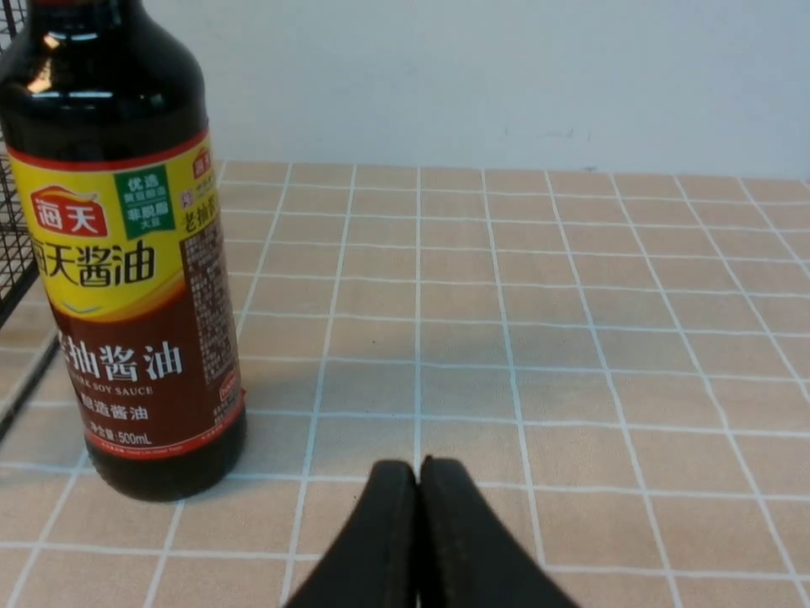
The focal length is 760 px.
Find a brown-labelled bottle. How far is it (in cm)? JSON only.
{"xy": [97, 81], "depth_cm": 22.5}
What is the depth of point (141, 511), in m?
0.332
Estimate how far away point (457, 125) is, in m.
0.601
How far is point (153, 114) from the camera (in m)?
0.235
